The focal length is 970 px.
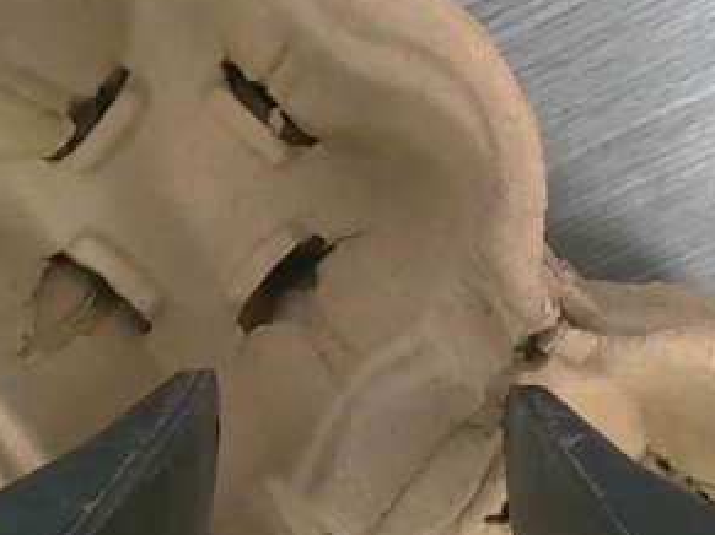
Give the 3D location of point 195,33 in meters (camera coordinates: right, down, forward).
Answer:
(-0.028, -0.040, 0.166)

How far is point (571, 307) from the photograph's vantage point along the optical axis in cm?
17.4

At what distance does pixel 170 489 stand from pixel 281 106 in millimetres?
76

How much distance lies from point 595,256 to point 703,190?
2.7cm

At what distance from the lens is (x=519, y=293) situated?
0.158m

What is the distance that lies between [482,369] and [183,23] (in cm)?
7.8

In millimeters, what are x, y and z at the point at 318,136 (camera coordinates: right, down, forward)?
(-7, -23, 170)

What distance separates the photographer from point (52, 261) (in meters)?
0.175

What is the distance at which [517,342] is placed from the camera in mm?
164

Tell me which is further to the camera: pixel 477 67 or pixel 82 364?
pixel 82 364

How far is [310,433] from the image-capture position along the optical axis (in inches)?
6.45

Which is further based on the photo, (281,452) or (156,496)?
(281,452)

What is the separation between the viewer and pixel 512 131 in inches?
5.90

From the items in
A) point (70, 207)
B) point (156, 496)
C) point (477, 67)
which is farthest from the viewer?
point (70, 207)

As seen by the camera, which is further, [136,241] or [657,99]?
[657,99]

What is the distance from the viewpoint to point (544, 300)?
16.2cm

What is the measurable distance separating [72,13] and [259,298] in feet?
0.190

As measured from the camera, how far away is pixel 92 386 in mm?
172

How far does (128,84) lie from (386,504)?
0.085 m

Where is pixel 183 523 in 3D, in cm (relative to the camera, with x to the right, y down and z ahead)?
(-2.2, 3.3, 12.3)

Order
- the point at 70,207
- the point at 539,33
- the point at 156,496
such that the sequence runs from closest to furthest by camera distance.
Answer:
the point at 156,496
the point at 70,207
the point at 539,33

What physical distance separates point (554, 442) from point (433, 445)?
46 mm

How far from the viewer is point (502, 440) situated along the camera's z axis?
0.535ft
